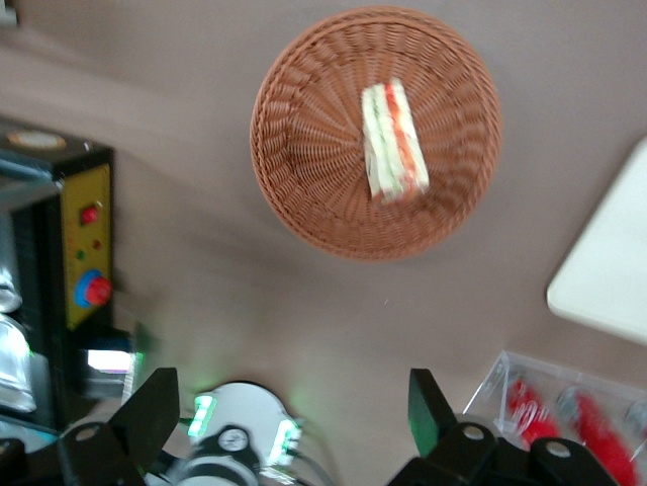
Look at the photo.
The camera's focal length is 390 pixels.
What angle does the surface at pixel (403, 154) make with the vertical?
41°

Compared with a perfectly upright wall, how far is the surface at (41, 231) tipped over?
43°

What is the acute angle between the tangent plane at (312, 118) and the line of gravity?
88°

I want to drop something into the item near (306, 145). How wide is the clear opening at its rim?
27.3 centimetres

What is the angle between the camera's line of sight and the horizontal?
65°

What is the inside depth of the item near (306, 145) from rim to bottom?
4.6 centimetres

